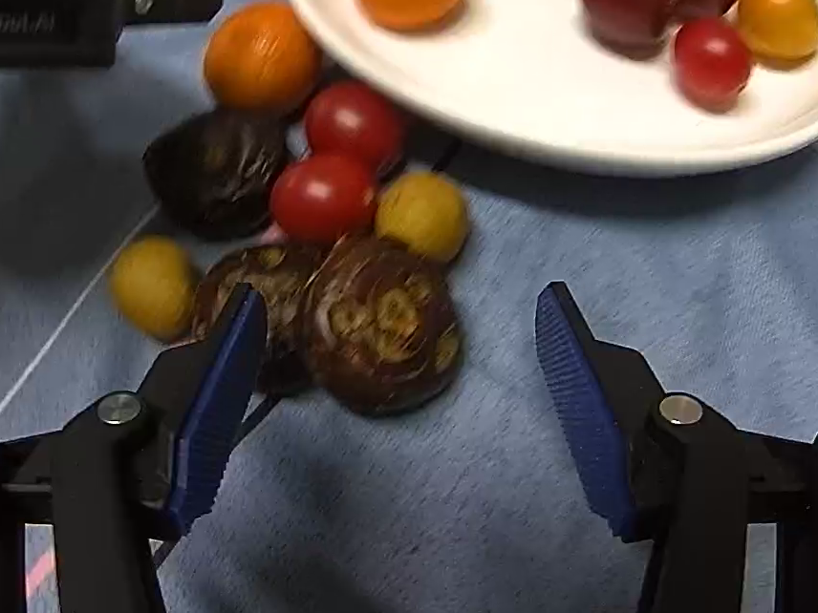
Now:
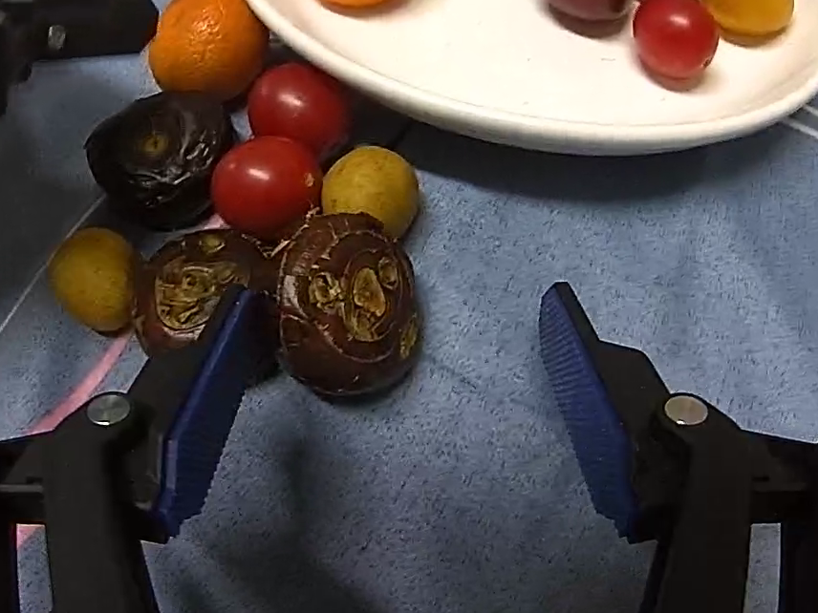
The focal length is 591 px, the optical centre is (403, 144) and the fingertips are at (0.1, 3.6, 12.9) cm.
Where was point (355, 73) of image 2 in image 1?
[407, 93]
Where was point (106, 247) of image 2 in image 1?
[165, 257]
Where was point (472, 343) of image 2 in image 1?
[521, 354]
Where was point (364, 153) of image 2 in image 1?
[412, 173]
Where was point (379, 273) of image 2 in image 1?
[407, 292]
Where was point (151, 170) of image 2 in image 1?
[210, 183]
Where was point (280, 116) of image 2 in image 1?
[337, 134]
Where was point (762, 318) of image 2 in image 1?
[790, 332]
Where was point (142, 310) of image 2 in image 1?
[204, 319]
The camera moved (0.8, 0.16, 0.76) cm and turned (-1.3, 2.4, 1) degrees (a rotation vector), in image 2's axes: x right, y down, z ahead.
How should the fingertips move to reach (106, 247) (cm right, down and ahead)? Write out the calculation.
Match in image 1: (165, 257)
Lens distortion: too large to triangulate
Estimated depth ≈ 13.9 cm
Right of the camera ≈ -7.8 cm
Down from the camera ≈ 2.7 cm
From the fingertips = (right, down, depth) - fingertips = (-7.8, 2.7, 13.9) - (0.1, 3.6, 12.9) = (-7.9, -0.9, 1.0) cm
Between the fingers? no
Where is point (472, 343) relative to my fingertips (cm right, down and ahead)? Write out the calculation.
Match in image 1: (521, 354)
Lens distortion: too large to triangulate
Estimated depth ≈ 14.0 cm
Right of the camera ≈ 1.7 cm
Down from the camera ≈ 4.9 cm
From the fingertips = (right, down, depth) - fingertips = (1.7, 4.9, 14.0) - (0.1, 3.6, 12.9) = (1.6, 1.3, 1.1) cm
Between the fingers? maybe
